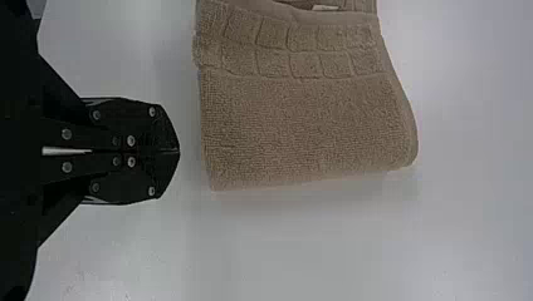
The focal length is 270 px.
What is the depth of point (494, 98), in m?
0.303
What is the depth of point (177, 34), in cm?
27.8
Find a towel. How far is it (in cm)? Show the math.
Position in the image: (302, 126)
Edges: (201, 95), (396, 78)
Size in the image = sqrt((396 - 201)^2 + (95 - 78)^2) = 196 px
Physical size ≈ 17.9 cm
Depth = focal length * physical size / size in the image = 270 * 17.9 / 196 = 24.7 cm
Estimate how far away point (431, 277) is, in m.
0.234
